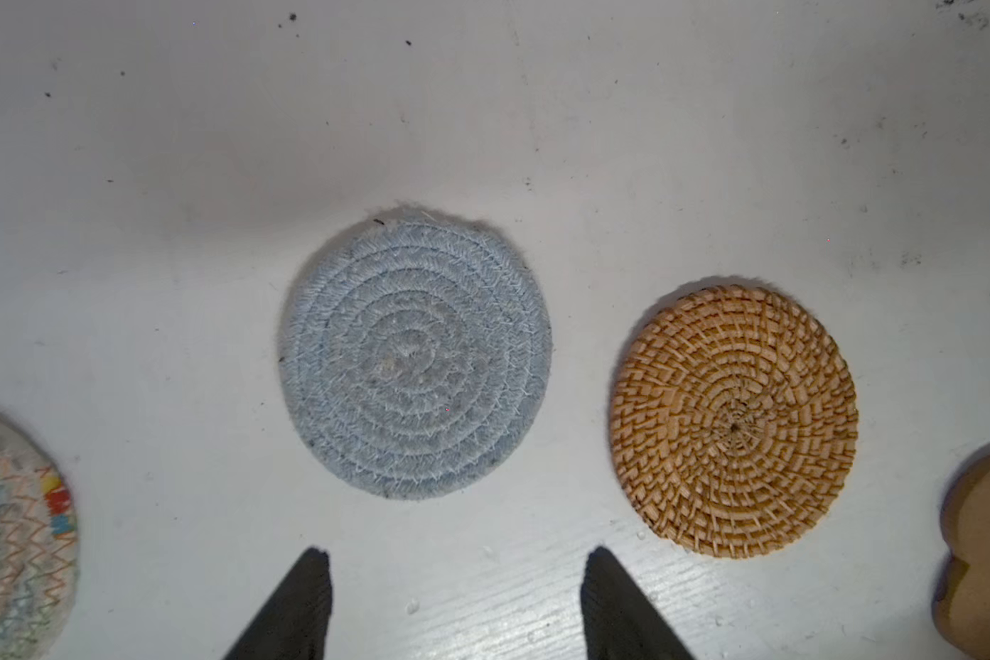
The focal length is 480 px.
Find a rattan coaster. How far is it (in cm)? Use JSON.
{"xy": [732, 403], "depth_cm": 20.1}
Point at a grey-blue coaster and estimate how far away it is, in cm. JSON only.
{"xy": [414, 344], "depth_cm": 19.2}
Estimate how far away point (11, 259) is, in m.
0.184
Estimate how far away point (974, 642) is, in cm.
21.0
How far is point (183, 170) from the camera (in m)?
0.188
